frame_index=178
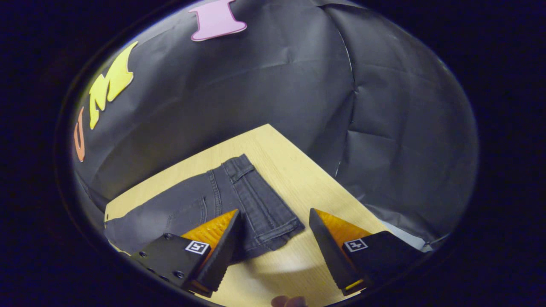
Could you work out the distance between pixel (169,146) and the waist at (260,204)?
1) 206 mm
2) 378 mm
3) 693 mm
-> 2
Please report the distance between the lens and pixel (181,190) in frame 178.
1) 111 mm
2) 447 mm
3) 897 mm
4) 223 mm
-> 4
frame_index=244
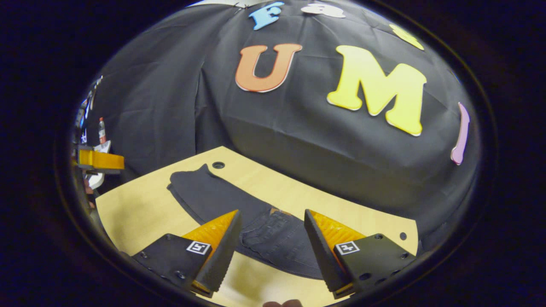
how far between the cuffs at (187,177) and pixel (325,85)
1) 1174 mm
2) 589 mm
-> 2
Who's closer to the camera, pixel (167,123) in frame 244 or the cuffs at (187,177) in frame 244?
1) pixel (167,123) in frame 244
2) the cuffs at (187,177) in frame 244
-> 2
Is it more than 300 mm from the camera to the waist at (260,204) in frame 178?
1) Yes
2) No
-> 2
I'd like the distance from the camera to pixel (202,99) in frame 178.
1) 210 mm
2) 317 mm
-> 2
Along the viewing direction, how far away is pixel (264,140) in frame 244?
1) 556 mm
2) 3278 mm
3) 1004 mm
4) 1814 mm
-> 1
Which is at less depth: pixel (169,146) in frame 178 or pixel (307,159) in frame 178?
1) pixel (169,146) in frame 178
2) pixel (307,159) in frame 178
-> 2
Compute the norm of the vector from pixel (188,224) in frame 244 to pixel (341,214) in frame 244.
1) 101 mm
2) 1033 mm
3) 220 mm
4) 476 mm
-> 4
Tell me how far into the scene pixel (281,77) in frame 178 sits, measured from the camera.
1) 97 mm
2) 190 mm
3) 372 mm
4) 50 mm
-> 3
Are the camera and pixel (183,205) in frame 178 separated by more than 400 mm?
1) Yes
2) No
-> 2
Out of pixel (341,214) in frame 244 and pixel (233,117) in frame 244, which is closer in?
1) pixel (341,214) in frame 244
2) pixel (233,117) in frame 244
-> 1
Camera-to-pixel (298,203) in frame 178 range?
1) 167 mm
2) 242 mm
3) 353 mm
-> 1
